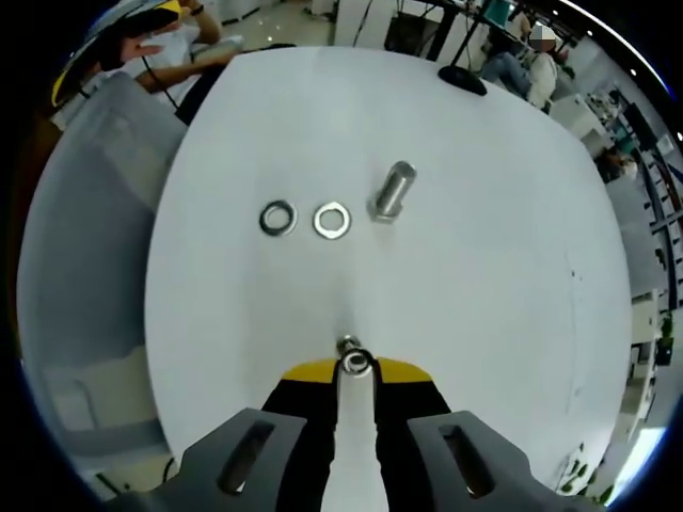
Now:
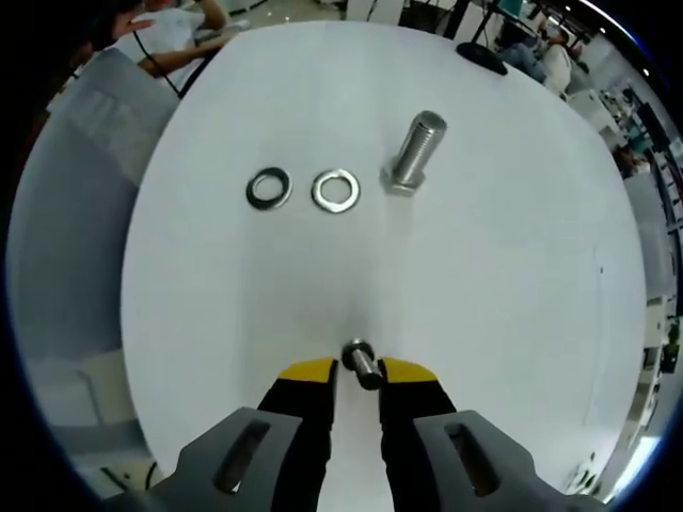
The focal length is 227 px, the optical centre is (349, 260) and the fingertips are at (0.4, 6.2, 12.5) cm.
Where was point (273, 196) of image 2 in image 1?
[282, 225]
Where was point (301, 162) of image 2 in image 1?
[302, 196]
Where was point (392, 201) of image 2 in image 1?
[376, 227]
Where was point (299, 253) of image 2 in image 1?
[304, 271]
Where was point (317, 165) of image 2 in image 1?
[315, 197]
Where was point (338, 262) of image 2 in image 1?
[335, 278]
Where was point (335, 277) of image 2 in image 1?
[333, 291]
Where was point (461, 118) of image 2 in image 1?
[440, 144]
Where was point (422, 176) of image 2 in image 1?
[400, 207]
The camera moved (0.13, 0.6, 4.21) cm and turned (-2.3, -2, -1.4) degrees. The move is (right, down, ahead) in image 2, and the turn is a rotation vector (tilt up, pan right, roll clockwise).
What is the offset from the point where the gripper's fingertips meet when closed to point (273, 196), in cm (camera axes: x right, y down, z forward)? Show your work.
In image 1: (282, 225)
Lens distortion: too large to triangulate
Depth by eye ≈ 15.3 cm
Right of the camera ≈ -5.5 cm
Down from the camera ≈ -4.7 cm
Offset = (right, down, depth) - fingertips = (-5.5, -4.7, 15.3) - (0.4, 6.2, 12.5) = (-5.9, -10.9, 2.8) cm
Would the fingertips close on that exact spot? no
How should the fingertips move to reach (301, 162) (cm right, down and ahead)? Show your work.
In image 1: (302, 196)
Lens distortion: too large to triangulate
Depth by eye ≈ 16.0 cm
Right of the camera ≈ -3.7 cm
Down from the camera ≈ -7.5 cm
Offset = (right, down, depth) - fingertips = (-3.7, -7.5, 16.0) - (0.4, 6.2, 12.5) = (-4.1, -13.7, 3.5) cm
Would the fingertips close on that exact spot? no
